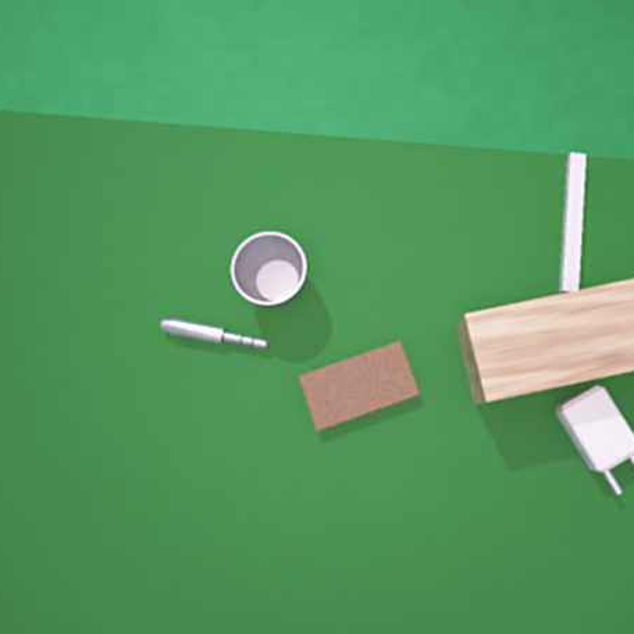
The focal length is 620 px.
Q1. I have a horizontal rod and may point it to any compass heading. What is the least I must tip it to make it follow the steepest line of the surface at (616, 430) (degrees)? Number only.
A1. 1

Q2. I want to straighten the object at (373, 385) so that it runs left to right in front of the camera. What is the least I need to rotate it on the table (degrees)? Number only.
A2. 18

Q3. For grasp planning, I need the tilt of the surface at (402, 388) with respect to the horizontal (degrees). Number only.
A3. 0

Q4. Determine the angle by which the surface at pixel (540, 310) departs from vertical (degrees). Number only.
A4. 90

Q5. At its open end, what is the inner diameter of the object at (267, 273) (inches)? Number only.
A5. 1.7

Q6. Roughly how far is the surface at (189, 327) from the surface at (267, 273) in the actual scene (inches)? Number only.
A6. 2.5

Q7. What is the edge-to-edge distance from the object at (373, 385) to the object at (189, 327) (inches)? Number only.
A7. 1.1

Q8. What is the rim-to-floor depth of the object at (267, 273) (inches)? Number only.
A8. 1.3

